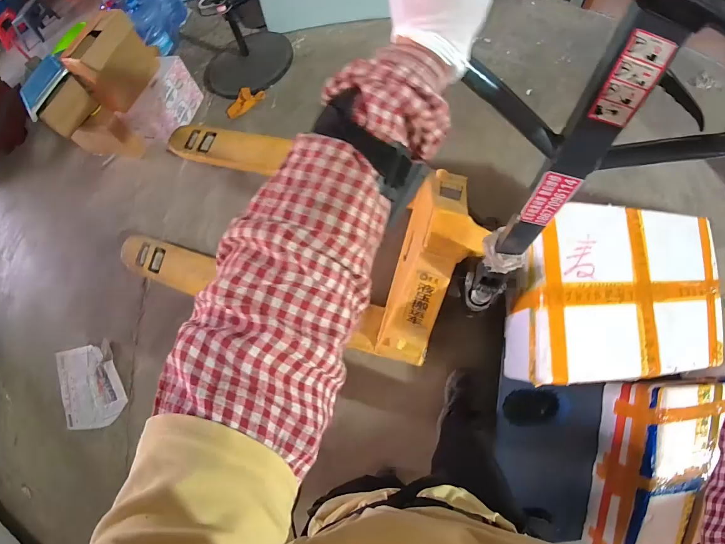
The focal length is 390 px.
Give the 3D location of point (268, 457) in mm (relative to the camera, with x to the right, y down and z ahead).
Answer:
(-51, 94, 176)

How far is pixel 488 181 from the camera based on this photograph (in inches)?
49.54

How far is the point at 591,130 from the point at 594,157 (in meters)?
0.049

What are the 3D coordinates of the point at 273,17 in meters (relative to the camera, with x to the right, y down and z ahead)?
(-0.500, -1.243, 1.581)

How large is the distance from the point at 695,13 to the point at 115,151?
2035 millimetres

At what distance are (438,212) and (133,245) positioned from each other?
122.0cm

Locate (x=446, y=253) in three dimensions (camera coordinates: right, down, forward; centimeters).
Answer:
(20.2, -4.5, 91.9)

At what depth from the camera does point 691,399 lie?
0.701 m

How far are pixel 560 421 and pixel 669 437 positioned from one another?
418 mm

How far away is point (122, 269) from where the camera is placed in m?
1.331

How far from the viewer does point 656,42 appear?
7.44 inches

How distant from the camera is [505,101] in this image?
0.333 metres

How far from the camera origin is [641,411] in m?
0.798

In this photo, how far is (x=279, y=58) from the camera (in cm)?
160.2

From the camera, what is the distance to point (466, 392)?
115.8 centimetres

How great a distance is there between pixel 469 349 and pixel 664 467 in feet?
2.365

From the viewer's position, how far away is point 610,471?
0.865 metres
